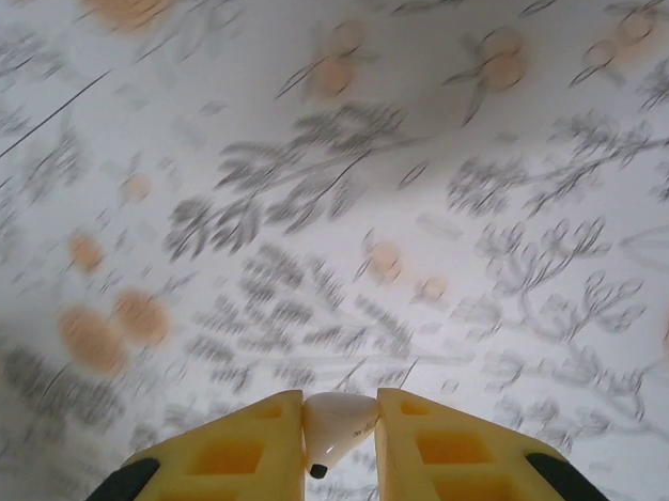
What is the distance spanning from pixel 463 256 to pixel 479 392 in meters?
0.06

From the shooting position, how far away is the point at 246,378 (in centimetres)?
18.7

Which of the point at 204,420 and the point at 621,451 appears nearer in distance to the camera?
the point at 621,451

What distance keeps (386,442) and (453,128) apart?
88mm

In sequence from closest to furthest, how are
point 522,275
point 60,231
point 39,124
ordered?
point 522,275 → point 39,124 → point 60,231

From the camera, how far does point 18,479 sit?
300 millimetres

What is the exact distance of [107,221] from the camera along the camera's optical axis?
0.17 m

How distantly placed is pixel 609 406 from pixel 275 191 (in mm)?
137

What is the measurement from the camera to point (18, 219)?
19.0 centimetres

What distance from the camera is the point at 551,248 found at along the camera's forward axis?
0.13 m

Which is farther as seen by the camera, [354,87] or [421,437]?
[354,87]

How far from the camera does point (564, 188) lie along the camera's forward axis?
4.64 inches

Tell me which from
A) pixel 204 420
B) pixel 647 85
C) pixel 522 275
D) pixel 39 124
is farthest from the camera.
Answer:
pixel 204 420

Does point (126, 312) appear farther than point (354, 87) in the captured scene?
Yes

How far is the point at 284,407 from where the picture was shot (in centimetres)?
8.1

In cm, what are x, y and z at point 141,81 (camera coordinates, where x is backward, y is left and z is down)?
(-14.4, 6.7, -5.9)

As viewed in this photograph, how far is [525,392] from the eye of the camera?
0.15 metres

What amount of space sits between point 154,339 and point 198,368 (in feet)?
0.08

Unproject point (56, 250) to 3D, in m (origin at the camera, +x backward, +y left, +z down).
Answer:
(-0.190, 0.128, 0.000)

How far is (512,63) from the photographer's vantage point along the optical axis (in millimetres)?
109

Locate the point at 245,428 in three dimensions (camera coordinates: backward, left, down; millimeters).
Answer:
(-73, 16, 31)

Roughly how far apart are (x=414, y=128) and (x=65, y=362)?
220 millimetres

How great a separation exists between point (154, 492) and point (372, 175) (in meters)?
0.10
